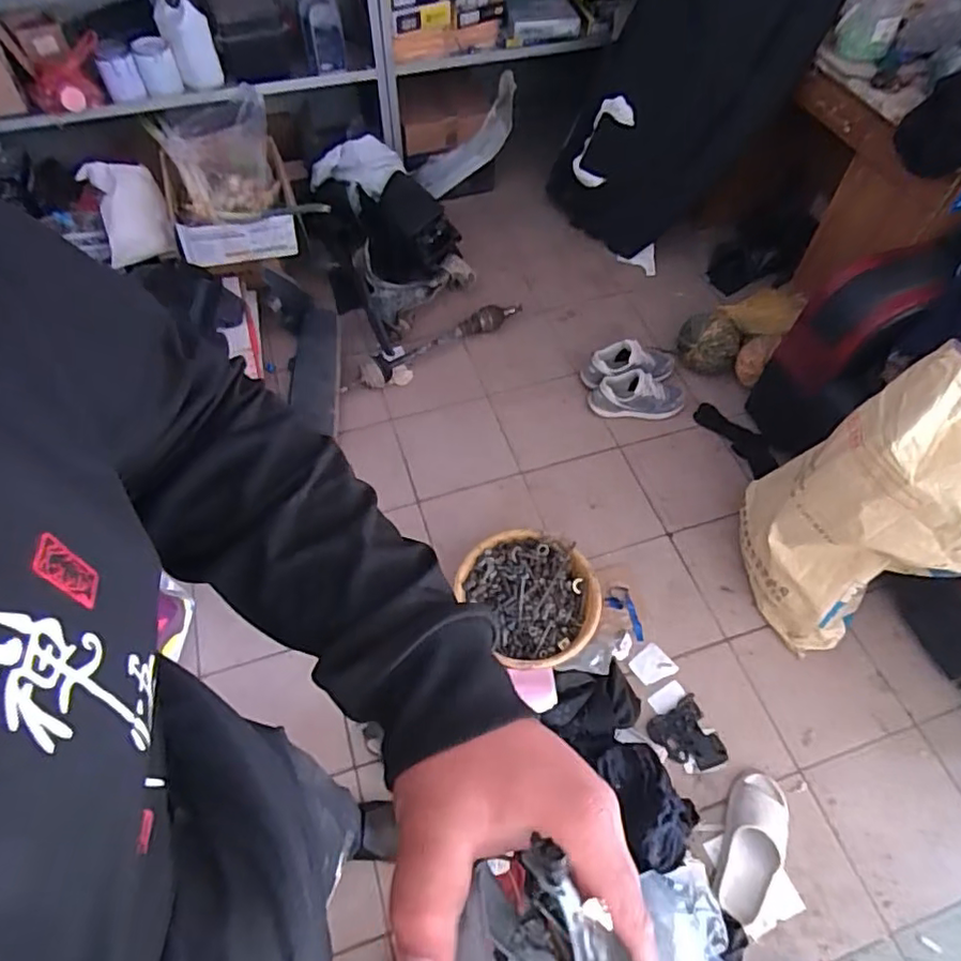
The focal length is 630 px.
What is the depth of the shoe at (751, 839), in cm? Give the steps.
Edges: (764, 774), (740, 924)
Actual size across the line of sight: about 30.5 cm
Size in the image = sqrt((764 - 740)^2 + (924 - 774)^2) = 152 px
Distance from the camera = focal length * actual size / size in the image = 630 * 30.5 / 152 = 126.4 cm
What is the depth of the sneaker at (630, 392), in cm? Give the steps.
Edges: (587, 394), (683, 399)
Actual size across the line of sight: about 27.8 cm
Size in the image = sqrt((683 - 587)^2 + (399 - 394)^2) = 96 px
Distance from the camera = focal length * actual size / size in the image = 630 * 27.8 / 96 = 182.4 cm
